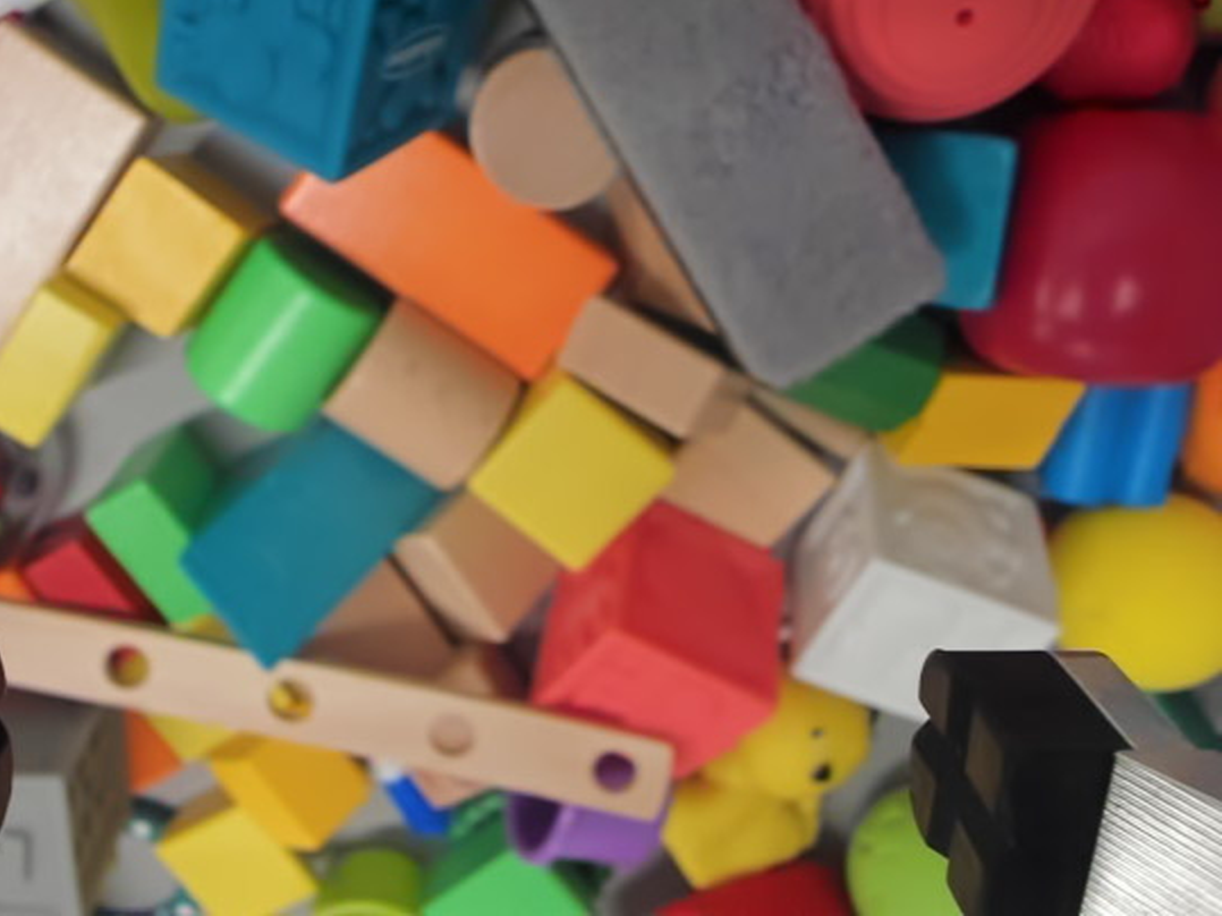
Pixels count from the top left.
[request] Sweeping your gaze from the left side of the picture, which of the yellow cube at (574,472) or the white cube at (921,558) would you notice earlier?
[reply] The yellow cube
[request] Which half, top or bottom, does the white cube at (921,558) occupy after the frame is given a three-quarter turn anticlockwise?
[reply] Bottom
